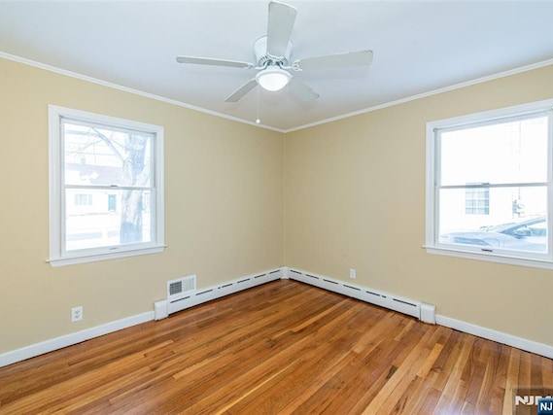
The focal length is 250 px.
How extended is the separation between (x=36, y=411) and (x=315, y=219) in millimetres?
3610

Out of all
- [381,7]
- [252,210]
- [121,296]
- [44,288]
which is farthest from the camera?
[252,210]

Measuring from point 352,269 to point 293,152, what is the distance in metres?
2.15

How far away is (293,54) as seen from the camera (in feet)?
7.00

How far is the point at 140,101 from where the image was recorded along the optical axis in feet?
9.27

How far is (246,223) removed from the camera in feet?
13.2

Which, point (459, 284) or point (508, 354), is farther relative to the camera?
point (459, 284)

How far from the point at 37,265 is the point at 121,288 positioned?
788mm

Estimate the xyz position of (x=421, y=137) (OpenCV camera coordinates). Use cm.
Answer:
(169, -82, 308)

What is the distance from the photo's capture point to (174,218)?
3.15 m

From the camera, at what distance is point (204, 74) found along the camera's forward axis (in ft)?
7.97

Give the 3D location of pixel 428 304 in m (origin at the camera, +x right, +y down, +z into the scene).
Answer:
(1.75, 1.13, 3.05)

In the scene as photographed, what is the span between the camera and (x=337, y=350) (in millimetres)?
2432

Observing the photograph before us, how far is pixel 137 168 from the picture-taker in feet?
9.49

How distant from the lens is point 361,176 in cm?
362

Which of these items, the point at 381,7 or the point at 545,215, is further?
the point at 545,215

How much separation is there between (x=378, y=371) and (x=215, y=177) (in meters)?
2.86

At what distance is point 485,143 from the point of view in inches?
108

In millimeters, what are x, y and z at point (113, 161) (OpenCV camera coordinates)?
(-1803, -503, 2692)

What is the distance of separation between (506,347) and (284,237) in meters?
3.03

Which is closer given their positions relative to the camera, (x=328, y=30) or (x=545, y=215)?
(x=328, y=30)

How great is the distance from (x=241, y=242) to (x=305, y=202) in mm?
1269

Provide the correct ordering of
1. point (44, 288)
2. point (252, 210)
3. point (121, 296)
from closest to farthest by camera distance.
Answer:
point (44, 288) < point (121, 296) < point (252, 210)
